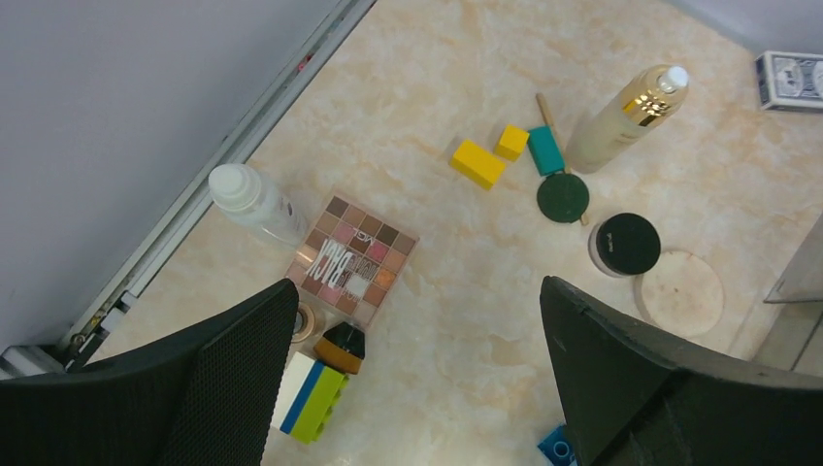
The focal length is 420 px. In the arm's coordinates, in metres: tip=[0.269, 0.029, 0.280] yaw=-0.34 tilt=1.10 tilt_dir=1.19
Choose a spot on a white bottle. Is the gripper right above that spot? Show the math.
White bottle: pixel (249, 199)
Spot straight below the gripper: (396, 316)
Error right in the picture ≈ -0.103 m
Error up in the picture ≈ 0.071 m
Picture right, in the arm's axes = (cos(yaw), sin(yaw)) = (cos(-0.34), sin(-0.34)) = (0.943, -0.333)
Picture up, in the arm's axes = (-sin(yaw), cos(yaw)) = (0.333, 0.943)
Move = error right × picture right + error up × picture up = -0.103 × (0.943, -0.333) + 0.071 × (0.333, 0.943) = (-0.073, 0.101) m
Target = tip + move = (0.269, 0.029) + (-0.073, 0.101) = (0.196, 0.130) m
Distance to move = √((-0.073)² + 0.101²) = 0.125 m
Lined up (within 0.02 m)? 0.125 ≥ 0.02, so no
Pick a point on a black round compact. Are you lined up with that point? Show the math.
Black round compact: pixel (624, 240)
Spot straight below the gripper: (396, 316)
Error right in the picture ≈ 0.222 m
Error up in the picture ≈ 0.072 m
Picture right, in the arm's axes = (cos(yaw), sin(yaw)) = (cos(-0.34), sin(-0.34)) = (0.943, -0.333)
Picture up, in the arm's axes = (-sin(yaw), cos(yaw)) = (0.333, 0.943)
Move = error right × picture right + error up × picture up = 0.222 × (0.943, -0.333) + 0.072 × (0.333, 0.943) = (0.233, -0.006) m
Target = tip + move = (0.269, 0.029) + (0.233, -0.006) = (0.502, 0.023) m
Distance to move = √(0.233² + (-0.006)²) = 0.233 m
Lined up (within 0.02 m)? 0.233 ≥ 0.02, so no
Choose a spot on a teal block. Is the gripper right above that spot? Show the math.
Teal block: pixel (543, 148)
Spot straight below the gripper: (396, 316)
Error right in the picture ≈ 0.153 m
Error up in the picture ≈ 0.174 m
Picture right, in the arm's axes = (cos(yaw), sin(yaw)) = (cos(-0.34), sin(-0.34)) = (0.943, -0.333)
Picture up, in the arm's axes = (-sin(yaw), cos(yaw)) = (0.333, 0.943)
Move = error right × picture right + error up × picture up = 0.153 × (0.943, -0.333) + 0.174 × (0.333, 0.943) = (0.202, 0.113) m
Target = tip + move = (0.269, 0.029) + (0.202, 0.113) = (0.471, 0.142) m
Distance to move = √(0.202² + 0.113²) = 0.231 m
Lined up (within 0.02 m)? 0.231 ≥ 0.02, so no
